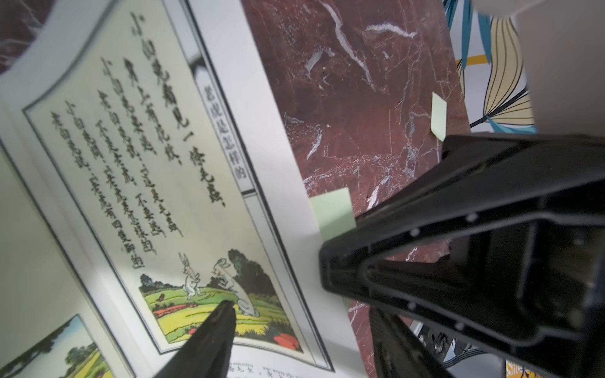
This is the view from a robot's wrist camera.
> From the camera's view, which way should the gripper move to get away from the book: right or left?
Right
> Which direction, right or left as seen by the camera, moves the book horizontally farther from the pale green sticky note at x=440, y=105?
Left
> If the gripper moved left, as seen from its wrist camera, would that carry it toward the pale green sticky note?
No
